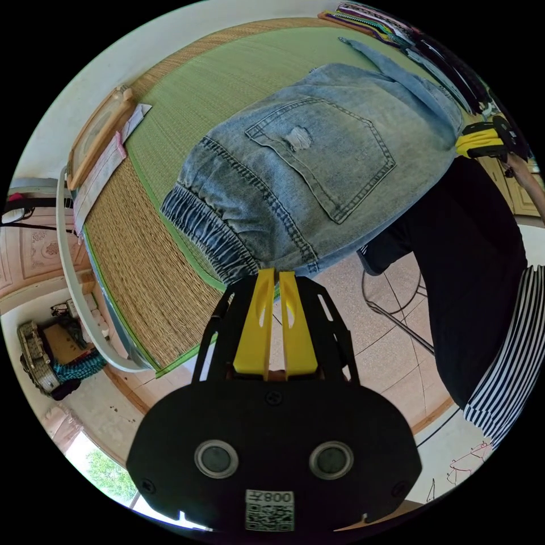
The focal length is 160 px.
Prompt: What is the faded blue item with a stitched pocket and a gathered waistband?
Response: It is a pair of denim jeans or shorts.

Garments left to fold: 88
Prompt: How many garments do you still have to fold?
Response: 88 garments

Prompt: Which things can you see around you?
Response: I can see a denim garment, a woven mat, a black and yellow gripper, a person in dark trousers, a tiled floor and a pile of clothes.

Prompt: depth check: the tiled floor near (375, 346) beyond the light blue jeans near (318, 164)?
Response: yes

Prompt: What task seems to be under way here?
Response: Someone seems to be handling or folding a piece of clothing on a bed with grippers.

Prompt: Does the spot at pixel (222, 235) or the spot at pixel (408, 221) sit farther from the camera? Tell me briefly.
Response: The spot at pixel (408, 221) lies farther out.

